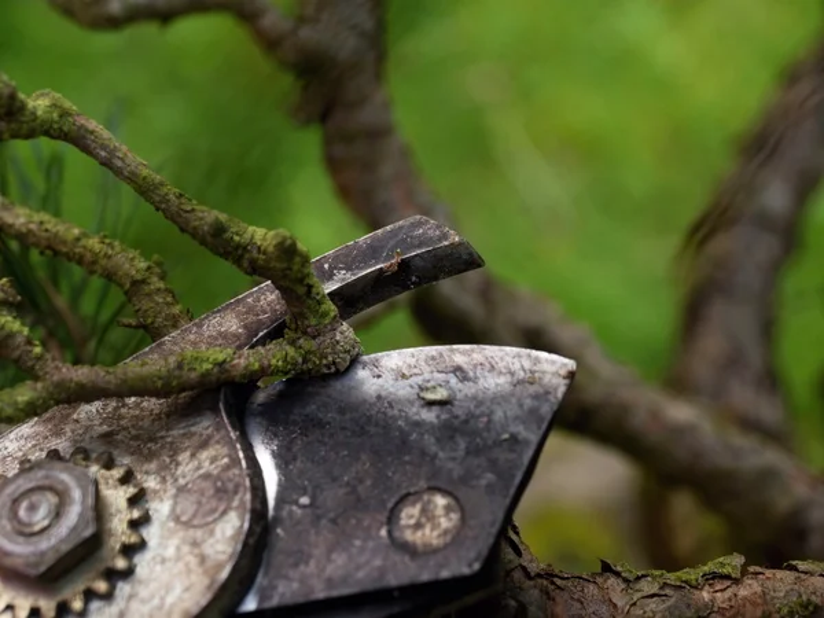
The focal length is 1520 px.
distance from camera to the metal blade at (x=341, y=282) (cm): 17.2
the metal blade at (x=341, y=282) to the metal screw at (x=425, y=521) straight line (cm): 3.2
Euclidean distance the point at (x=265, y=319) to the curved cutting blade at (x=396, y=467) (cm): 2.7
camera range to the metal screw at (x=425, y=521) (cm): 15.3
the point at (x=415, y=371) / the point at (x=342, y=338) distance (cm): 0.9
